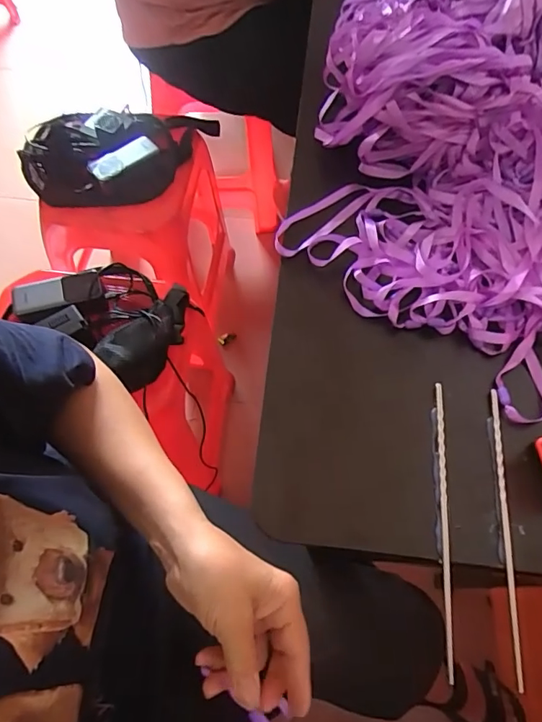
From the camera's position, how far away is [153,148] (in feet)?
3.055

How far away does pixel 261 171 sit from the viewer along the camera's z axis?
4.504ft

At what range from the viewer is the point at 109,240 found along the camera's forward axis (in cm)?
93.3

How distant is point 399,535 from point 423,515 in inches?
1.00

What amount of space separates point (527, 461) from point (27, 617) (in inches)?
15.32

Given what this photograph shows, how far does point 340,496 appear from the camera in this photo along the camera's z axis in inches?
15.28

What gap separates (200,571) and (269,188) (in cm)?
127.0

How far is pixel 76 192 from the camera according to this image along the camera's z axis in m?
0.913

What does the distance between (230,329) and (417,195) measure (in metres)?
0.861

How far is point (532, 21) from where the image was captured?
50.9 centimetres

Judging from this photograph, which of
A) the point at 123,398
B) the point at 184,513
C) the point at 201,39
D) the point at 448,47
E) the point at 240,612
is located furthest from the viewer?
the point at 201,39

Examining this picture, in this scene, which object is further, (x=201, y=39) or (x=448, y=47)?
(x=201, y=39)

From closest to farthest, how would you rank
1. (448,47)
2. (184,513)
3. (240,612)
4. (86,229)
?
(240,612) < (184,513) < (448,47) < (86,229)

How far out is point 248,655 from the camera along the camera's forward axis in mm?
320

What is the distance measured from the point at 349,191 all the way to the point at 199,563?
40.9cm

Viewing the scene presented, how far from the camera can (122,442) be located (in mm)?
395

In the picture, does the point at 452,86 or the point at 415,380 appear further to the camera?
the point at 452,86

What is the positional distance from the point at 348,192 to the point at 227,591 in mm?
418

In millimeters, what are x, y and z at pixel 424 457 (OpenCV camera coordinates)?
(128, 81, 404)

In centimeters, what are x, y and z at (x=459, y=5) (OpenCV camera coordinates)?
(20.9, -39.5, 53.8)

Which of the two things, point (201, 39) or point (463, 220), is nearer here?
point (463, 220)

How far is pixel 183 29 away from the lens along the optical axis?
1.070 meters

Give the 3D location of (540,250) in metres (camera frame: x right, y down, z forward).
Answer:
(0.273, -0.112, 0.490)
